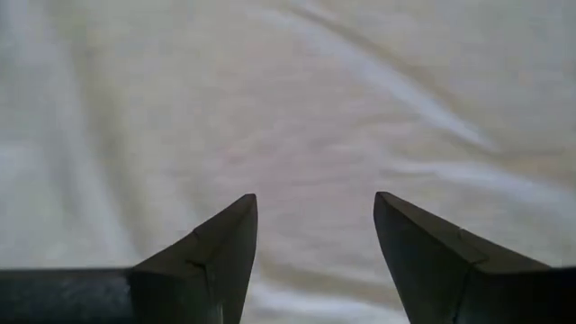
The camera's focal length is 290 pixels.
What depth does the camera see the point at (429, 49) at in millimeters? A rough figure will do. Spell it out.
Two hundred three millimetres
If you measured straight from the point at (213, 190) to the point at (90, 222) with a ruler, what would you get in millimeters? A rough figure will do. Spell it out.
Ninety-three millimetres
Can you tell if the point at (262, 118) is more than 120 millimetres away from the camera? Yes or no?
Yes
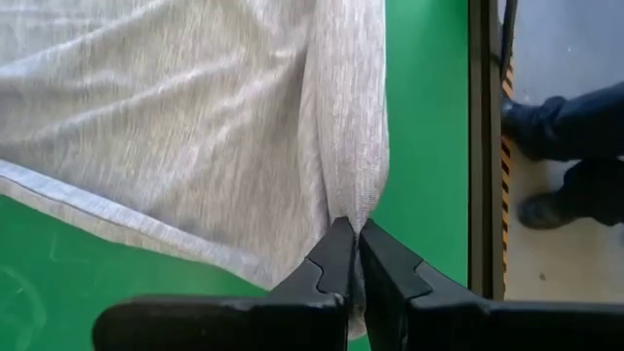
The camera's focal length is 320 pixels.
What depth does the camera see the point at (234, 88) at in millimeters? A rough figure will do. Spell it out.
One hundred ninety-one millimetres
If you measured straight from the point at (65, 208) to the point at (33, 229) with a ruler, what would you get in millimeters? A rough figure will do. Spell it out.
Twenty-three millimetres
Can you tell if the point at (497, 51) is more than 90 millimetres away from the camera? Yes or no?
Yes
